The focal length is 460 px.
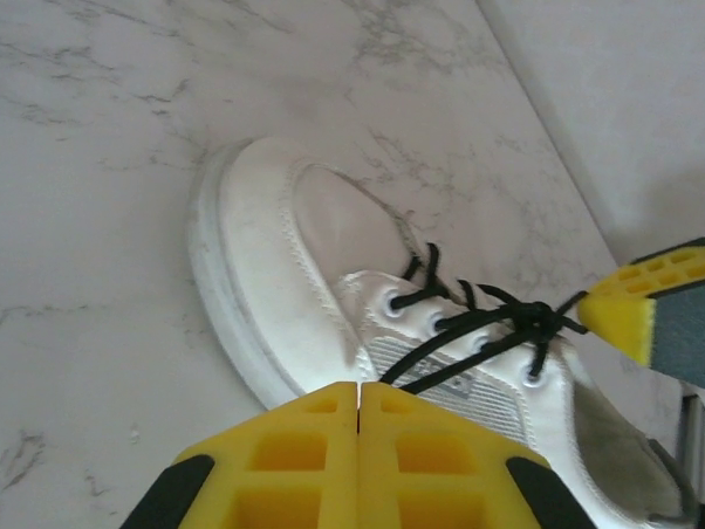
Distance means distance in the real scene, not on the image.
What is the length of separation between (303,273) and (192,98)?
4.45 inches

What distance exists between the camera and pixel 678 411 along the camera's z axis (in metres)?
0.528

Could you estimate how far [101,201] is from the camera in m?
0.157

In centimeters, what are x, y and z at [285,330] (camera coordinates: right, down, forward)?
(-2.0, 2.0, 13.8)

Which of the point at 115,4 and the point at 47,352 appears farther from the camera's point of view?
the point at 115,4

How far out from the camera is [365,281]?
0.513ft

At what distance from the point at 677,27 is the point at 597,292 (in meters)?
0.522

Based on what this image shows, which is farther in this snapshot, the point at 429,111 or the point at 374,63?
the point at 429,111

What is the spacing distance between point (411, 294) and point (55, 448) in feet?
0.377

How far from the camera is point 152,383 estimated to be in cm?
14.5

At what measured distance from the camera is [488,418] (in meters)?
0.161

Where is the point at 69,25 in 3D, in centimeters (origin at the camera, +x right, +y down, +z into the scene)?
(-10.9, -9.3, 17.6)

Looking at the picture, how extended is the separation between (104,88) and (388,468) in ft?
0.589

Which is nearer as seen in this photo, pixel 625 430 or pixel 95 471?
pixel 95 471

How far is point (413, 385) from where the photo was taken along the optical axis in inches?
5.81

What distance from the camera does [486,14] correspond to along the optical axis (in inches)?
27.07

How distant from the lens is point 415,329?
0.515 feet

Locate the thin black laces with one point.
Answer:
(528,318)
